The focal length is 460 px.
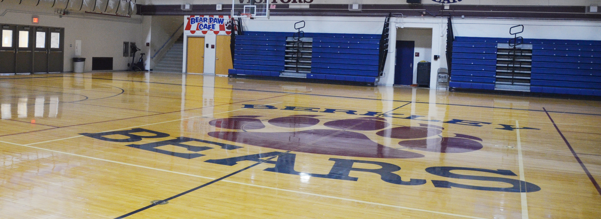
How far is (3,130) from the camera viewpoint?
5664 mm

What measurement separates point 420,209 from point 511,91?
45.3ft

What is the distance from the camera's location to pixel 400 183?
13.2ft

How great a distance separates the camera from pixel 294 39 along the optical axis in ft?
60.7

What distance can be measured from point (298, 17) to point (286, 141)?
45.0 ft

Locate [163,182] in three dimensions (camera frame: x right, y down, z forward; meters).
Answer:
(-1.13, 0.60, 3.78)

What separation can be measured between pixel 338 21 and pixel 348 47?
1.27 meters

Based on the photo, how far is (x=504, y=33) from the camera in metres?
16.0

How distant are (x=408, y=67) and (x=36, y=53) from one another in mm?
14023

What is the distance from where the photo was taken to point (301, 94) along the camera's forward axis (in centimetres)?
1242

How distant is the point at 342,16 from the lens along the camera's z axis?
18078 mm

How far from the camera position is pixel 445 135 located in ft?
21.9

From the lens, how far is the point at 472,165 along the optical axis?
4.83 metres

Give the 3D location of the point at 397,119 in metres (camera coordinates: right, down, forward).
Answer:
(1.75, 0.17, 8.27)

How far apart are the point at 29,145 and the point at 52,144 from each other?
0.69 feet

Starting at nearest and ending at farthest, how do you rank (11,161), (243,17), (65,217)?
(65,217) → (11,161) → (243,17)

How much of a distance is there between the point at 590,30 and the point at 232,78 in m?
12.9

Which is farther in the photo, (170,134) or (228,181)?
(170,134)

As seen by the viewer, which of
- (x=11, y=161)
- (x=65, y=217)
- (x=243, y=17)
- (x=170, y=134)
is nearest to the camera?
(x=65, y=217)

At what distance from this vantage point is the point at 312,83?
58.4ft

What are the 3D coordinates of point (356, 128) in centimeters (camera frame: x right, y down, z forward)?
(85, 29, 704)

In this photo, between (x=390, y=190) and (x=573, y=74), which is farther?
(x=573, y=74)

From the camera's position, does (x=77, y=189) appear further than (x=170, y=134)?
No
